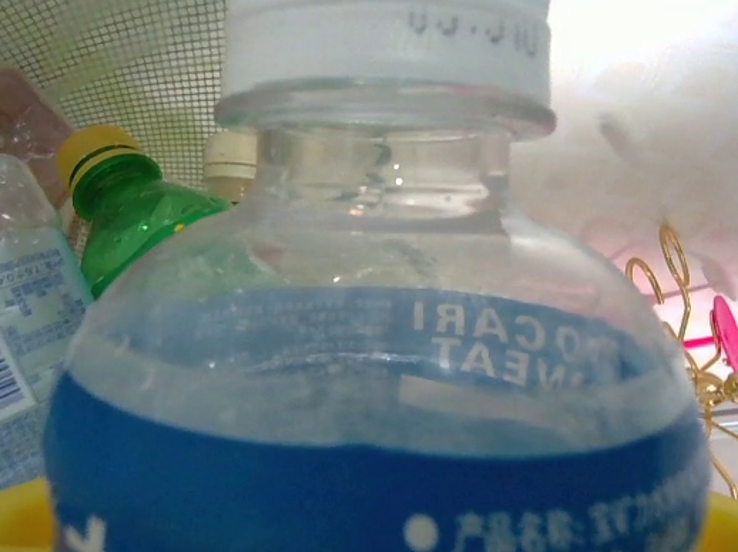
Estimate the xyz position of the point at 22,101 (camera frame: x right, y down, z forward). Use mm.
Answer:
(-123, -62, 198)

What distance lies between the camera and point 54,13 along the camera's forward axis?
0.18 meters

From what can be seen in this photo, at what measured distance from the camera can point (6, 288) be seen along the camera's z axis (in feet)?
0.40

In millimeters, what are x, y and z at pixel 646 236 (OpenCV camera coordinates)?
(228, -32, 460)

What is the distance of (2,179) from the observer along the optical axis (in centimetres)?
13.6

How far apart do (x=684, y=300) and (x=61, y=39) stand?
52.7 cm

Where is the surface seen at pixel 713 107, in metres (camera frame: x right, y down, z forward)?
(0.211, -0.103, 0.346)

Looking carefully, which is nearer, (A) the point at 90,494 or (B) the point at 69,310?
(A) the point at 90,494

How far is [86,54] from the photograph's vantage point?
0.19 m

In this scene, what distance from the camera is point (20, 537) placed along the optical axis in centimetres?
6.5

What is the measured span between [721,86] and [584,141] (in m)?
0.08

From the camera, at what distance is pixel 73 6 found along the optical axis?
0.584 feet

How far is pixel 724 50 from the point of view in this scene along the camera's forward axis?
313 millimetres

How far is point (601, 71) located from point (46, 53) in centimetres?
29.3

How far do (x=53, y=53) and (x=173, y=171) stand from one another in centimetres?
6.0

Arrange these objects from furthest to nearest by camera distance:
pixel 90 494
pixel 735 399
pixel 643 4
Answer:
1. pixel 735 399
2. pixel 643 4
3. pixel 90 494

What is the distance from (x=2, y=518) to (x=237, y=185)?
0.543 ft

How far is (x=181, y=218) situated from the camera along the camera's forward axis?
17.3 centimetres

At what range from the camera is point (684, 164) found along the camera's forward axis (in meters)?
0.39

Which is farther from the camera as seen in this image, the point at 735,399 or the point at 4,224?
the point at 735,399

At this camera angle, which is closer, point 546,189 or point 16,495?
point 16,495

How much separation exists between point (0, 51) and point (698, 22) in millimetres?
326

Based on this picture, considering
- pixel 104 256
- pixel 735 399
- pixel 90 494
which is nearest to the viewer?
pixel 90 494
